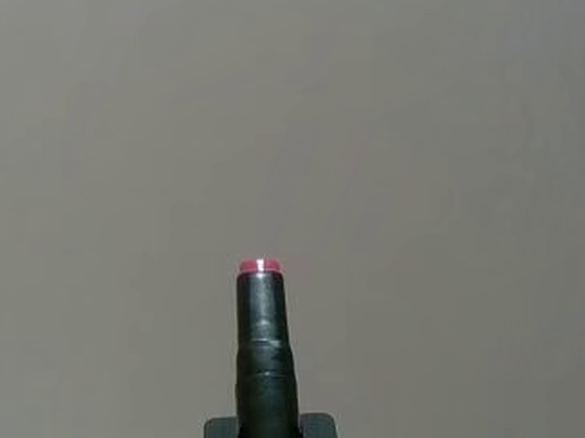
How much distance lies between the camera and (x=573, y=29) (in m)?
0.24

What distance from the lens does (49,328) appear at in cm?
33.8

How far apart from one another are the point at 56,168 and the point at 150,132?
56 mm

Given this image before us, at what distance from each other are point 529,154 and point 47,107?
8.58 inches

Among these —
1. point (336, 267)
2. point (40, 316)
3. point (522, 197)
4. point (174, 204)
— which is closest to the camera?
point (522, 197)

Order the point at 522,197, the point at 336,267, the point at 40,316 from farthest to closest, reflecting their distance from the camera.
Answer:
the point at 40,316 → the point at 336,267 → the point at 522,197

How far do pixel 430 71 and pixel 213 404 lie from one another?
0.16 m

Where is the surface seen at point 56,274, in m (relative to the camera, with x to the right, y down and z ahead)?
(-0.113, 0.027, 0.335)

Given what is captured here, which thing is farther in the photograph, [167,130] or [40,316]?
[40,316]

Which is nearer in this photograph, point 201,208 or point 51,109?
point 201,208

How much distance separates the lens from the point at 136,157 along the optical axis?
314 mm

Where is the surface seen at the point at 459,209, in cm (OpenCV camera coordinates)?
(5.9, -0.3, 25.8)

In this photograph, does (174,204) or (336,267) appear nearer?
(336,267)

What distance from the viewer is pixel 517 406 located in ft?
0.83

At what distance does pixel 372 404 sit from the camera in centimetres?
27.3

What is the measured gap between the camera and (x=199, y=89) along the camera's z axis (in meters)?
0.30

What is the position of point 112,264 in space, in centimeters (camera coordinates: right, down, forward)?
(-8.2, 2.1, 32.1)

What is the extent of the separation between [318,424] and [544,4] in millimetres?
171

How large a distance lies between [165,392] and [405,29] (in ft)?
0.60

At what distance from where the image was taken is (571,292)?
244 mm

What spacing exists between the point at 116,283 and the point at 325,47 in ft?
0.46

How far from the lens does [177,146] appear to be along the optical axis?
30.5 cm

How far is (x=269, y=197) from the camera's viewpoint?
288mm
